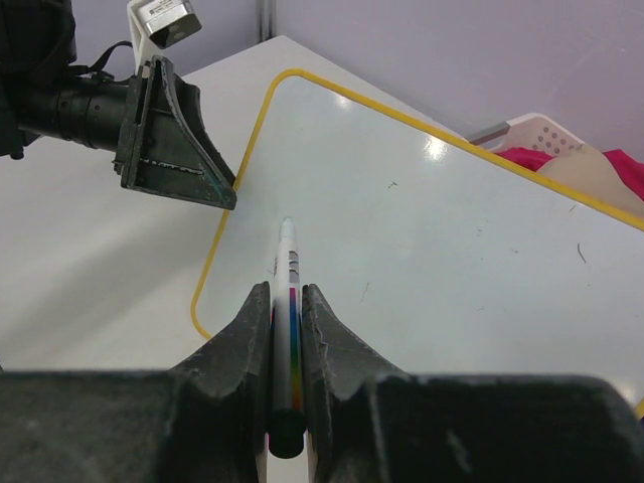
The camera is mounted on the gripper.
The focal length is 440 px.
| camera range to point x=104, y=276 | 498 millimetres |
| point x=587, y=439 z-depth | 32 millimetres |
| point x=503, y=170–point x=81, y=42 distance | 663 millimetres |
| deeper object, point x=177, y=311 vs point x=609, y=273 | point x=177, y=311 |
